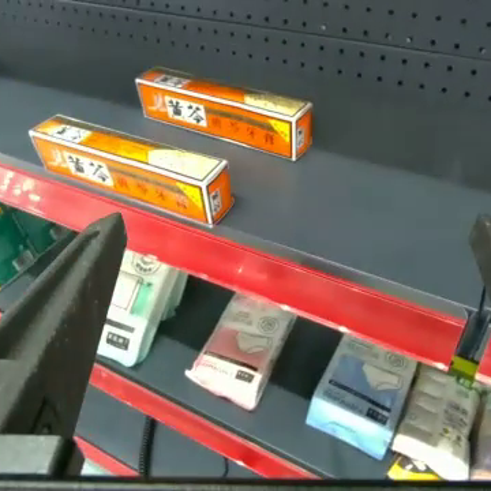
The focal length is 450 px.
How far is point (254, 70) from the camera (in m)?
0.581
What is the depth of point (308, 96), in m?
0.526
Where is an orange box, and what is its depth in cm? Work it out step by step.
Position in the image: (261, 120)
Endpoints: (217, 137), (229, 86)
Span in the image = sqrt((229 - 217)^2 + (137 - 86)^2) = 52 px
True span: about 5.1 cm
Depth = focal length * true span / span in the image = 450 * 5.1 / 52 = 44.1 cm
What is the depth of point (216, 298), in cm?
82.6
